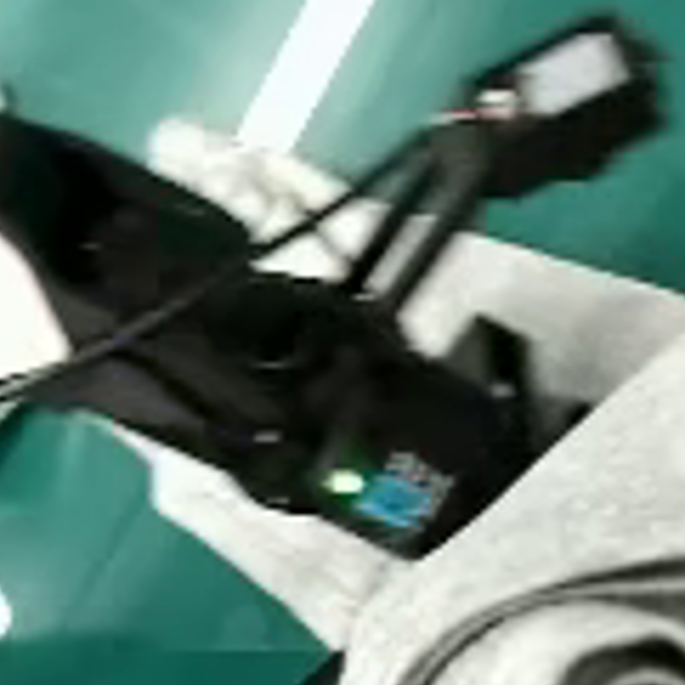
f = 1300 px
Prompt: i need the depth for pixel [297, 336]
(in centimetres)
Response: Maybe 35 centimetres.

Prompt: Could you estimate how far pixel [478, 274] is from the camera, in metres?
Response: Roughly 0.50 metres from the viewpoint.

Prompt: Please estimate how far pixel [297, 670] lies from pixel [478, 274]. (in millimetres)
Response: Around 180 millimetres.

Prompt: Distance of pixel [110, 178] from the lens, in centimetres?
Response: 34 centimetres from the camera.

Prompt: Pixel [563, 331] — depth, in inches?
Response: It's roughly 18 inches from the lens.

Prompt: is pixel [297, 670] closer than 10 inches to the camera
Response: no

